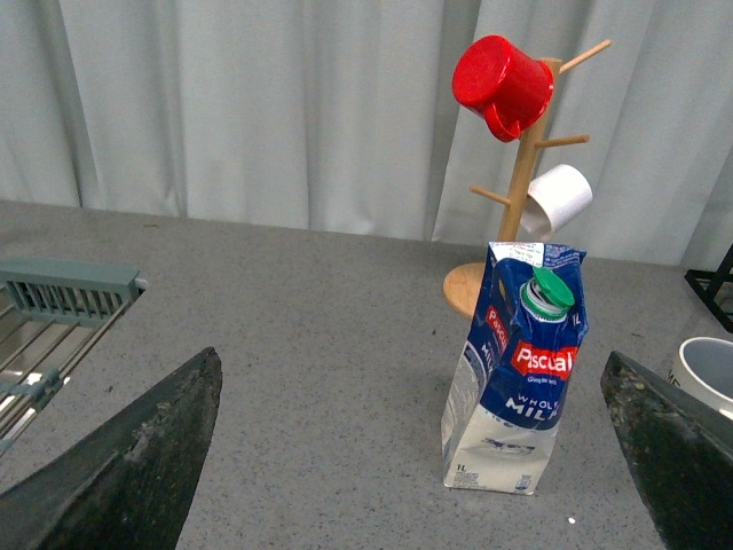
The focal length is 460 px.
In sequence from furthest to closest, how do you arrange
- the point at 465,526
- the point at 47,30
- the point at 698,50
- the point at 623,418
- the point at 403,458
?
the point at 47,30
the point at 698,50
the point at 403,458
the point at 465,526
the point at 623,418

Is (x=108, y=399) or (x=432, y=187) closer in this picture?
(x=108, y=399)

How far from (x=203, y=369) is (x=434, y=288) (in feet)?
1.786

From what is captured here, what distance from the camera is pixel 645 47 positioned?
552 mm

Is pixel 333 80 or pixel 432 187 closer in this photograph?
pixel 333 80

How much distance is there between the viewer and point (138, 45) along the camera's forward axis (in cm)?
61.0

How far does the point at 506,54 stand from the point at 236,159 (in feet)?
1.408

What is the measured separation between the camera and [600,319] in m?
0.585

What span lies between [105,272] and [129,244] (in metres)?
0.082

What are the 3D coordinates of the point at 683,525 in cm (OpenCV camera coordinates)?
(5.4, 4.2, 7.8)

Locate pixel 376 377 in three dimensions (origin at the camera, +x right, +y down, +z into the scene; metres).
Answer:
(0.010, 0.099, 0.475)

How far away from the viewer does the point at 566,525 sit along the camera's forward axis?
14.06 inches

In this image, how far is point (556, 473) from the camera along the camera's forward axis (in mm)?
394

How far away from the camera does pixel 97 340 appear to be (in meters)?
0.502

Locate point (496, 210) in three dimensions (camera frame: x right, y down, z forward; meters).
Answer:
(0.194, -0.106, 0.682)

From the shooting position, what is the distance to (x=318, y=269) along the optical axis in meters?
0.636

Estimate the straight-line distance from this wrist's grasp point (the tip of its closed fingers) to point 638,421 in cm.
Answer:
4.5

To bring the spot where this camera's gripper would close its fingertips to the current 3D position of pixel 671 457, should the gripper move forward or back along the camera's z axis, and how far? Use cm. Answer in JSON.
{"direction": "back", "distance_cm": 2.2}

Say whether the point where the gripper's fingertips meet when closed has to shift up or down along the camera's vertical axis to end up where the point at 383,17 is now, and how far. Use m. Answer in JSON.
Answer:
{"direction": "up", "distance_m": 0.344}

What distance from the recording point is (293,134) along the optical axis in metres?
0.651

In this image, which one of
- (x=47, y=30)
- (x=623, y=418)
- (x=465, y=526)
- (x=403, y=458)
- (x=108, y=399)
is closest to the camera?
(x=623, y=418)

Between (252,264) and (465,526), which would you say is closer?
(465,526)

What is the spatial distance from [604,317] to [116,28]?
29.12 inches

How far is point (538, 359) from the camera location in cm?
28.2

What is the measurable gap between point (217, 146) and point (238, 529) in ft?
1.730

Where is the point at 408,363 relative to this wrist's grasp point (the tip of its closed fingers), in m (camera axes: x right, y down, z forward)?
(0.035, 0.070, 0.394)

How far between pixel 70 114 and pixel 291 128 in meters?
0.346
